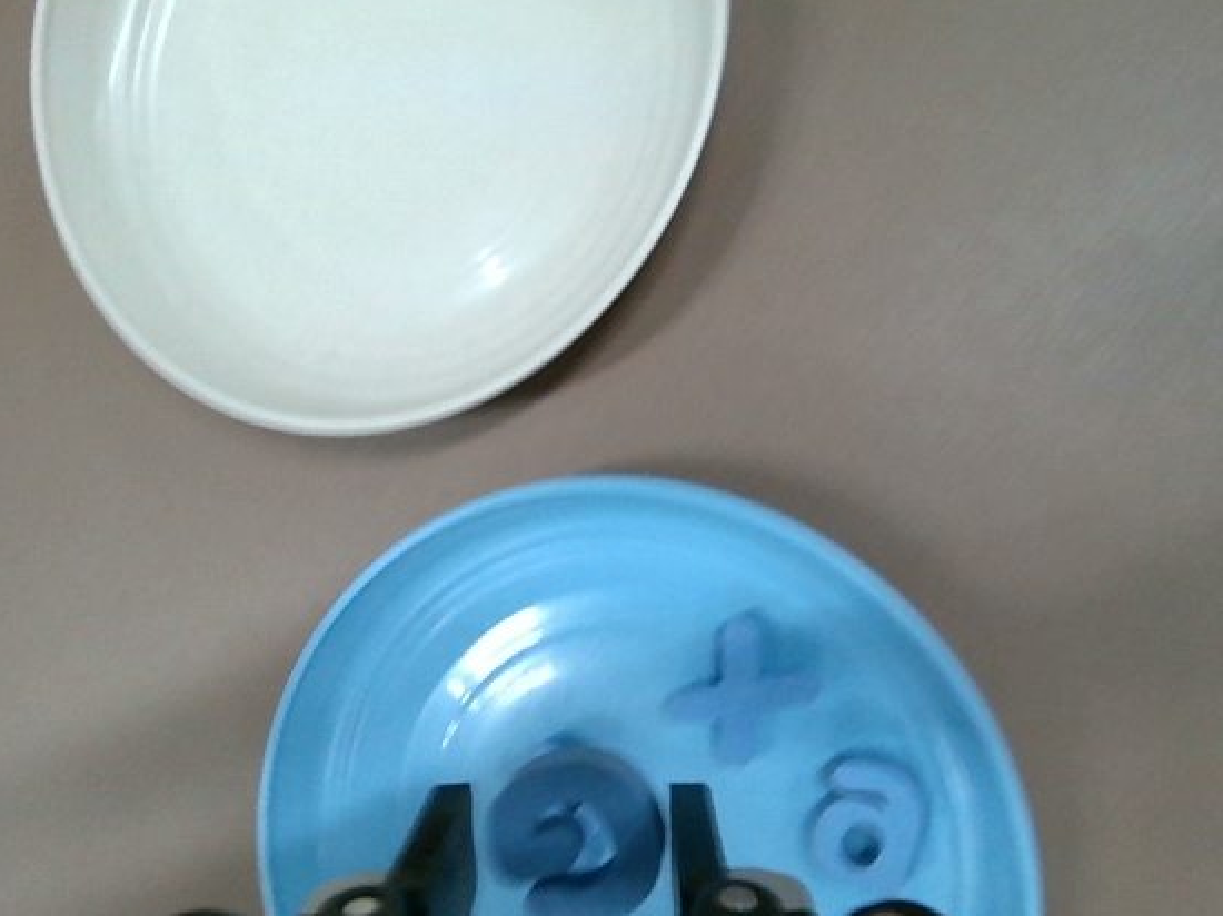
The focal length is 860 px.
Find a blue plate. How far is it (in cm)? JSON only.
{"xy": [668, 630], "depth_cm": 23.3}
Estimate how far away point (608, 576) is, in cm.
23.4
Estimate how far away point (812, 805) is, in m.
0.223
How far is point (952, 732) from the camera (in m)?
0.205
